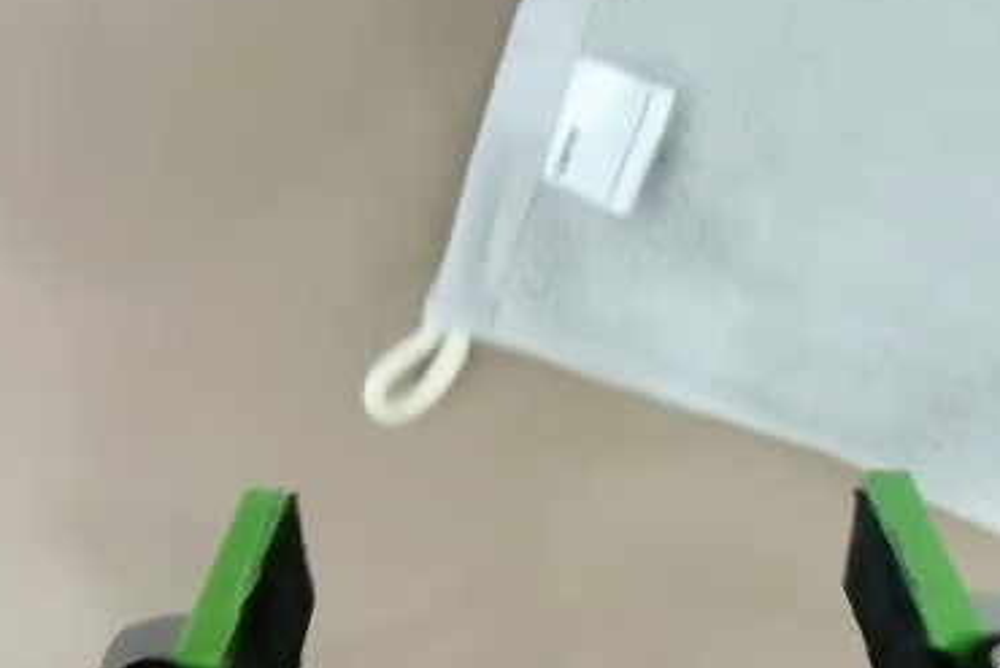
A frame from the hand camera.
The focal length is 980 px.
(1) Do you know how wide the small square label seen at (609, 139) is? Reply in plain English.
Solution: The true width of the small square label seen at (609, 139) is 2.4 centimetres.
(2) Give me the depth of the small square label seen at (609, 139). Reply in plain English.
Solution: The small square label seen at (609, 139) lies at roughly 23.5 centimetres from the camera.
